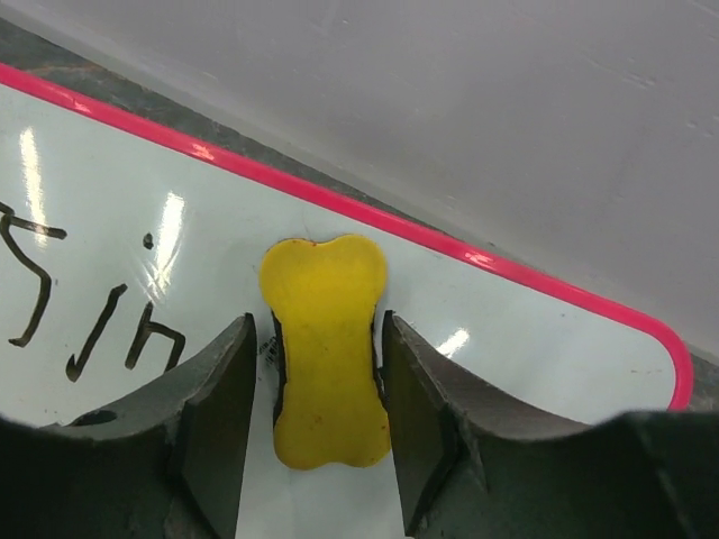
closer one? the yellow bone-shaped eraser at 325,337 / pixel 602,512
Pixel 602,512 is in front.
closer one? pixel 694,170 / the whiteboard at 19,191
The whiteboard at 19,191 is in front.
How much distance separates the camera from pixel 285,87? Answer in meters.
Roughly 0.423 m from the viewpoint.
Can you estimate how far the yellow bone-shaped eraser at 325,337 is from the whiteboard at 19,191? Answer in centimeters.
About 10.7 cm.
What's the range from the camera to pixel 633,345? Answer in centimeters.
18.2 cm or so.
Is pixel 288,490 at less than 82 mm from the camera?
no
